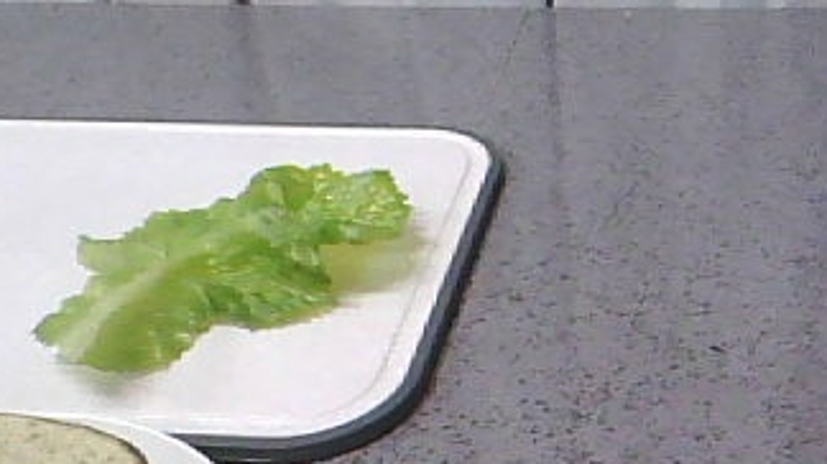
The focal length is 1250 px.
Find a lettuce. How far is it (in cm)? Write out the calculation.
Pixel: (236, 261)
Opposite edges: (36, 337), (406, 199)
Apparent size = sqrt((406 - 36)^2 + (337 - 199)^2) = 395 px
True size ≈ 15.1 cm
Distance = focal length * true size / apparent size = 1250 * 15.1 / 395 = 47.8 cm
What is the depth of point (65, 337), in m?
0.444
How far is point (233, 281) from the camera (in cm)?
49.2
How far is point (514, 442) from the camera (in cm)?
42.9
